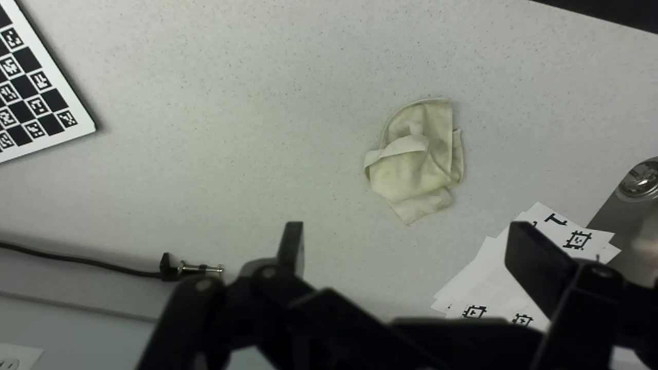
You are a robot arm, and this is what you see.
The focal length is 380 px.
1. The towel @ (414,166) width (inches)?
6in
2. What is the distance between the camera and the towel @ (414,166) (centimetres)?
Close to 54cm.
